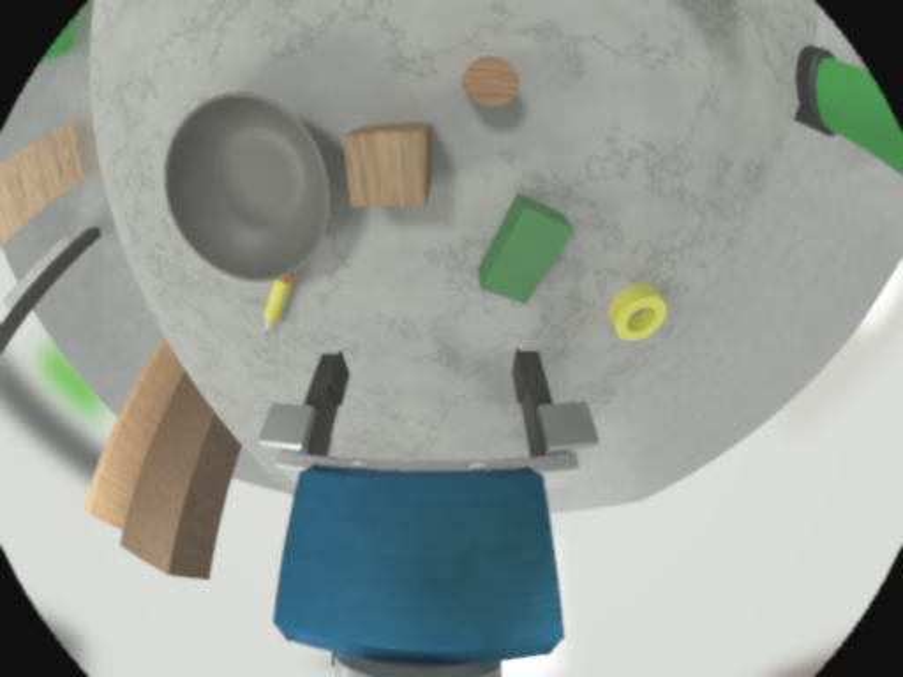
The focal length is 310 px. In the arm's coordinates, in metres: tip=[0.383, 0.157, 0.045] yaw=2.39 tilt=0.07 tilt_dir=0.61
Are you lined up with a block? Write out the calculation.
Block: pixel (522, 249)
Going straight down, the gripper lands at: (438, 232)
Gap right in the image ≈ 0.057 m
Gap up in the image ≈ 0.002 m
Image right, in the arm's axes = (cos(yaw), sin(yaw)) = (cos(2.39), sin(2.39)) = (-0.731, 0.683)
Image up, in the arm's axes = (-sin(yaw), cos(yaw)) = (-0.683, -0.731)
Move = gap right × image right + gap up × image up = 0.057 × (-0.731, 0.683) + 0.002 × (-0.683, -0.731) = (-0.043, 0.037) m
Goal = tip + move = (0.383, 0.157) + (-0.043, 0.037) = (0.340, 0.194) m
Length of the move = √((-0.043)² + 0.037²) = 0.057 m
Lined up (within 0.02 m)? 0.057 ≥ 0.02, so no
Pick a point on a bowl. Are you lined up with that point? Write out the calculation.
Bowl: pixel (247, 187)
Going straight down, the gripper lands at: (438, 232)
Gap right in the image ≈ -0.140 m
Gap up in the image ≈ 0.055 m
Image right, in the arm's axes = (cos(yaw), sin(yaw)) = (cos(2.39), sin(2.39)) = (-0.731, 0.683)
Image up, in the arm's axes = (-sin(yaw), cos(yaw)) = (-0.683, -0.731)
Move = gap right × image right + gap up × image up = -0.140 × (-0.731, 0.683) + 0.055 × (-0.683, -0.731) = (0.065, -0.136) m
Goal = tip + move = (0.383, 0.157) + (0.065, -0.136) = (0.448, 0.021) m
Length of the move = √(0.065² + (-0.136)²) = 0.151 m
Lined up (within 0.02 m)? 0.151 ≥ 0.02, so no
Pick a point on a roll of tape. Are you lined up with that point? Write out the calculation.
Roll of tape: pixel (641, 321)
Going straight down, the gripper lands at: (438, 232)
Gap right in the image ≈ 0.197 m
Gap up in the image ≈ -0.080 m
Image right, in the arm's axes = (cos(yaw), sin(yaw)) = (cos(2.39), sin(2.39)) = (-0.731, 0.683)
Image up, in the arm's axes = (-sin(yaw), cos(yaw)) = (-0.683, -0.731)
Move = gap right × image right + gap up × image up = 0.197 × (-0.731, 0.683) + (-0.080) × (-0.683, -0.731) = (-0.089, 0.193) m
Goal = tip + move = (0.383, 0.157) + (-0.089, 0.193) = (0.294, 0.350) m
Length of the move = √((-0.089)² + 0.193²) = 0.213 m
Lined up (within 0.02 m)? 0.213 ≥ 0.02, so no
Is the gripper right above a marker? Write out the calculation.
Marker: pixel (277, 300)
Going straight down, the gripper lands at: (438, 232)
Gap right in the image ≈ -0.142 m
Gap up in the image ≈ -0.047 m
Image right, in the arm's axes = (cos(yaw), sin(yaw)) = (cos(2.39), sin(2.39)) = (-0.731, 0.683)
Image up, in the arm's axes = (-sin(yaw), cos(yaw)) = (-0.683, -0.731)
Move = gap right × image right + gap up × image up = -0.142 × (-0.731, 0.683) + (-0.047) × (-0.683, -0.731) = (0.136, -0.063) m
Goal = tip + move = (0.383, 0.157) + (0.136, -0.063) = (0.519, 0.094) m
Length of the move = √(0.136² + (-0.063)²) = 0.150 m
Lined up (within 0.02 m)? 0.150 ≥ 0.02, so no
